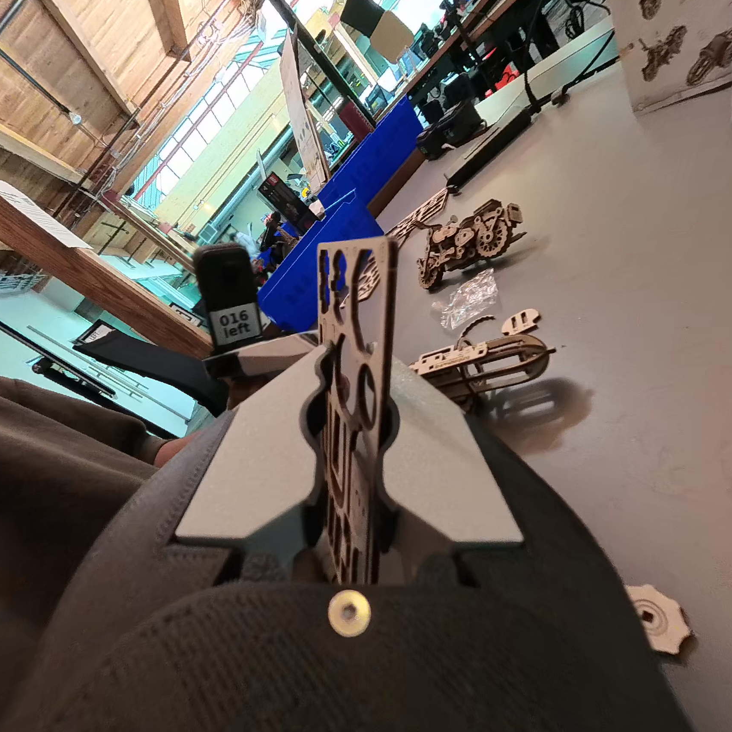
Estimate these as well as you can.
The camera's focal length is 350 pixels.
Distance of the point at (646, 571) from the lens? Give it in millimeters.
Maybe 132 mm.
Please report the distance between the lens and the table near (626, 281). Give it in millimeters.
221 mm or so.
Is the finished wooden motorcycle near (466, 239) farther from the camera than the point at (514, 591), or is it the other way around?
The finished wooden motorcycle near (466, 239), I'd say.
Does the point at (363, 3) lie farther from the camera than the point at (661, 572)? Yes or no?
yes
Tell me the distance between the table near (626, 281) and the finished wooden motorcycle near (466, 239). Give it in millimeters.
They're about 156 mm apart.
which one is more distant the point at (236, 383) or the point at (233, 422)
The point at (236, 383) is more distant.
